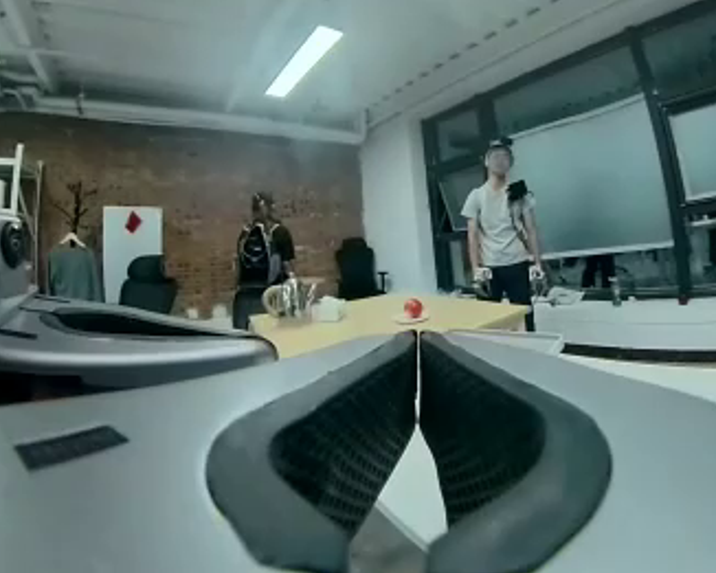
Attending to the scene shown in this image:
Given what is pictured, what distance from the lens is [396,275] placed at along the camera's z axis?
4.239 m

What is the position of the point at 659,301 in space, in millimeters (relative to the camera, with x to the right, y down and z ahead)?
(2196, 288, 1948)

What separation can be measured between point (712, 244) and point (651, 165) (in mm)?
764

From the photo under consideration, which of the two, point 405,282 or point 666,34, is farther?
point 405,282

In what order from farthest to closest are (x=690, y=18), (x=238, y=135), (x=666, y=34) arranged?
(x=238, y=135) > (x=666, y=34) > (x=690, y=18)

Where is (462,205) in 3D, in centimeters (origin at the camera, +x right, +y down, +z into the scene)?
(119.1, -89.7, 361.1)

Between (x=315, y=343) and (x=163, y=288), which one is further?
(x=163, y=288)

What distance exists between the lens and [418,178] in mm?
3743

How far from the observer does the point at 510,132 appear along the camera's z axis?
285.4 centimetres

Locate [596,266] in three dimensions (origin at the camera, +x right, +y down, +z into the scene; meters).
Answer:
(1.997, -0.048, 2.427)

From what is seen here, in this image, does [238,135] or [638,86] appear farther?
[238,135]

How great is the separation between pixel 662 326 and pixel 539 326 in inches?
38.77

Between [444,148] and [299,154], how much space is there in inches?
74.34

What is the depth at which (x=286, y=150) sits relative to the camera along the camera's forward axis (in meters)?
4.006

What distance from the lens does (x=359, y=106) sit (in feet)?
12.932

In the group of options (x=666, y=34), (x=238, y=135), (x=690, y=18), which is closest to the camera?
(x=690, y=18)

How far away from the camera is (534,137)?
8.534 feet

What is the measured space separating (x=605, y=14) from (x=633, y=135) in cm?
99.8

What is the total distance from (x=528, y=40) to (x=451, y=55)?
88.4 cm

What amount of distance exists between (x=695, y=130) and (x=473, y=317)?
221.0 cm

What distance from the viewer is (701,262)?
1680 millimetres

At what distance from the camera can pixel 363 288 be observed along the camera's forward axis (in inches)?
176.00

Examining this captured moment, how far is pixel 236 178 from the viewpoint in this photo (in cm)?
376.3
